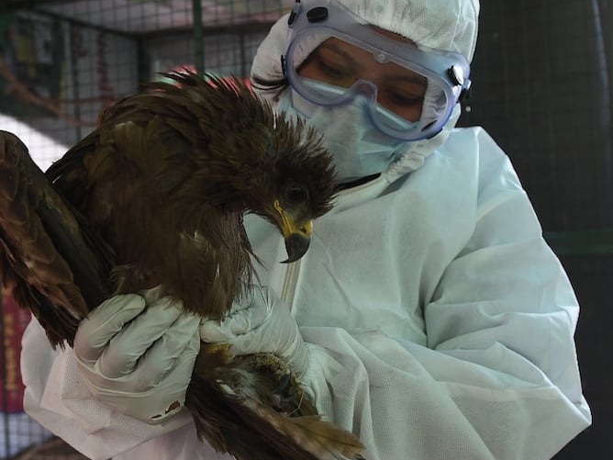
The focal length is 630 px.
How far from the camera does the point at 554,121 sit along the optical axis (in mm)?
2610

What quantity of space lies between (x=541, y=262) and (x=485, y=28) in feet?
5.18

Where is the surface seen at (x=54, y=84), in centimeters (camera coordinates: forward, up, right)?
(464, 113, -195)

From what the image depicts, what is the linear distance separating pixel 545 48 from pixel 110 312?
2210 mm

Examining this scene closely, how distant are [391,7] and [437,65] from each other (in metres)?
0.16

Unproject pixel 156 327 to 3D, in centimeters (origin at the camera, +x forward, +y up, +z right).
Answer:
(106, -17, -26)

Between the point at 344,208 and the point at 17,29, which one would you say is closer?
the point at 344,208

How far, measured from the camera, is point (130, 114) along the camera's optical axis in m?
1.09

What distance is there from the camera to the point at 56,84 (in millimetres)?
4642

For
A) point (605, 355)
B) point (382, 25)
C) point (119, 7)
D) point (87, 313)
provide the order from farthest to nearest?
point (119, 7) > point (605, 355) > point (382, 25) > point (87, 313)

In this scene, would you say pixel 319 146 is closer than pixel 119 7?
Yes

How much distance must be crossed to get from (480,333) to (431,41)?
624 millimetres

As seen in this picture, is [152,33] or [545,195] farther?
[152,33]

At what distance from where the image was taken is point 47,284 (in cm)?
96

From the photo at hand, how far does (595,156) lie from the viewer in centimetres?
258

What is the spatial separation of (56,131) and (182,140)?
12.8ft

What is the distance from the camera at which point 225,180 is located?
3.62 feet

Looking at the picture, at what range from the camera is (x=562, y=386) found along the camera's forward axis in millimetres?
1352

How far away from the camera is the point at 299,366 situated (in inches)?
48.4

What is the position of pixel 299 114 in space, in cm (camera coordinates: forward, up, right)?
(143, 26, -2)

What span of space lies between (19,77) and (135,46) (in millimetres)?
913

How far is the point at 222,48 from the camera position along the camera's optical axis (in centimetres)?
377

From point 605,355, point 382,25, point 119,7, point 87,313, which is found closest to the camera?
point 87,313
